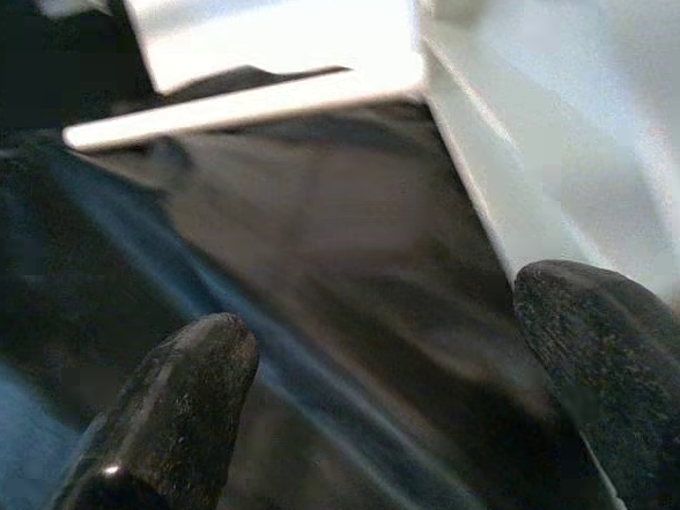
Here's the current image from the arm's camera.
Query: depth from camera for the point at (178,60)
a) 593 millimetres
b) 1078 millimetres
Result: a
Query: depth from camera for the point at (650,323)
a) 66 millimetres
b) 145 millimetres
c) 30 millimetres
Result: a
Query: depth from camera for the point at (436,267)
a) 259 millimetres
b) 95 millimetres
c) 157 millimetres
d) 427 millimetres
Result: a
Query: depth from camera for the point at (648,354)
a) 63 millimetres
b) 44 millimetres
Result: a
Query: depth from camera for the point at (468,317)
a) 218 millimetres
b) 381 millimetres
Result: a
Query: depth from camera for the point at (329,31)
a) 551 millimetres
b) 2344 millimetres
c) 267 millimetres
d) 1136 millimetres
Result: a
